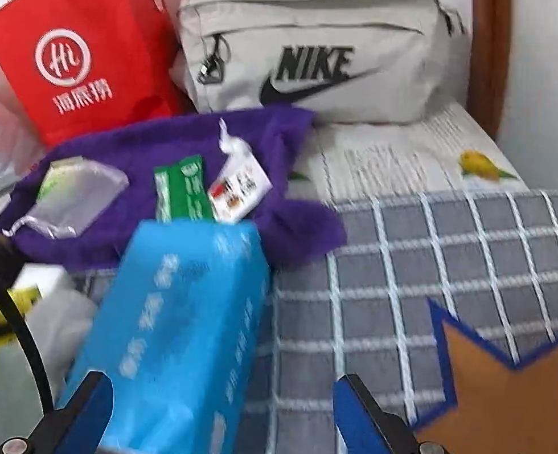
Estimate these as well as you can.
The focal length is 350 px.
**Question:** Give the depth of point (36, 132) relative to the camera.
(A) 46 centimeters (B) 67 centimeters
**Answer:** A

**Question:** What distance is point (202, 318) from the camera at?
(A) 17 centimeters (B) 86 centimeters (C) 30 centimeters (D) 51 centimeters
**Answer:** A

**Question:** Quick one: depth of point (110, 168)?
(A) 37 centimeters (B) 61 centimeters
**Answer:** A

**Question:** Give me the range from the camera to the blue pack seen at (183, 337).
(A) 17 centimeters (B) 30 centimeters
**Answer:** A

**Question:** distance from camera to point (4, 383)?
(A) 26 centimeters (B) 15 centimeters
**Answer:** B

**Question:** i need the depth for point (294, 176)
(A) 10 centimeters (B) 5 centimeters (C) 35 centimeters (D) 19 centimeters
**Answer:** C

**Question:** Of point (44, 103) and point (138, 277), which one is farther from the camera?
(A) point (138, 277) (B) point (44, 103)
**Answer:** B

